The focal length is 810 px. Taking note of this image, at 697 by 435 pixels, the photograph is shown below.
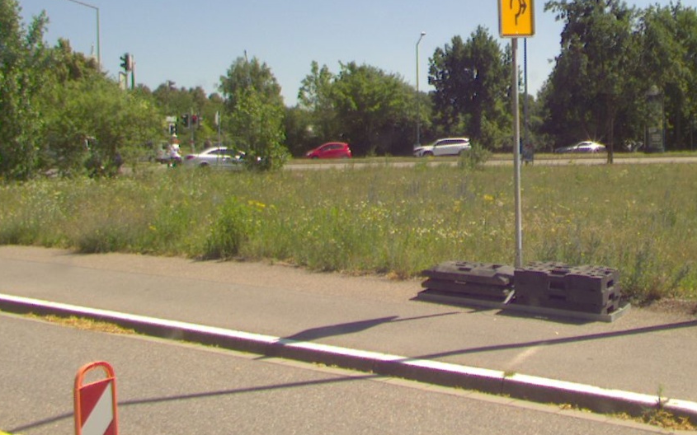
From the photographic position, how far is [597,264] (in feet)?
23.6

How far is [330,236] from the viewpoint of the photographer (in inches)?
388

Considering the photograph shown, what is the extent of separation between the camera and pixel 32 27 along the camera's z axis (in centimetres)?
2645

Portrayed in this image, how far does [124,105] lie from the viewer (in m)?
28.3

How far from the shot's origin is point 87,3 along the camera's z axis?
52.6m

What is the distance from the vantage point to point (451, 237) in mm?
9810

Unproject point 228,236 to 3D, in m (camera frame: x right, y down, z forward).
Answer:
(-1.44, 0.21, 10.35)

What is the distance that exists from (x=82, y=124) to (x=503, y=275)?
2273cm

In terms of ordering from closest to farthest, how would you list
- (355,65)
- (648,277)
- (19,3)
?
(648,277)
(19,3)
(355,65)

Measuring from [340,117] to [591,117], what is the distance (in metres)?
24.4

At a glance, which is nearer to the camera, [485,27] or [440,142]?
[440,142]

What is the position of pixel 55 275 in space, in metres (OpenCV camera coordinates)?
(-3.19, 0.60, 9.64)

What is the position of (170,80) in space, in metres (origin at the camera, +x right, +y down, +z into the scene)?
(-12.84, -9.77, 61.40)

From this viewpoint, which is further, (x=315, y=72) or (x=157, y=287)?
(x=315, y=72)

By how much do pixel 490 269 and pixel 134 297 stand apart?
3.48 m

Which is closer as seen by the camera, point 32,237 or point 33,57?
point 32,237

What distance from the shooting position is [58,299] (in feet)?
27.4

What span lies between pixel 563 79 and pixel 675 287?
3904 cm

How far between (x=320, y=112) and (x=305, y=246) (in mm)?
61215

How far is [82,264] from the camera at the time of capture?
1038 cm

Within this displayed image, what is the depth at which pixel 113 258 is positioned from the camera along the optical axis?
35.2ft

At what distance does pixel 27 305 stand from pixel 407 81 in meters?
69.0

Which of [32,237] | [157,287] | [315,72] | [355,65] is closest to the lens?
[157,287]
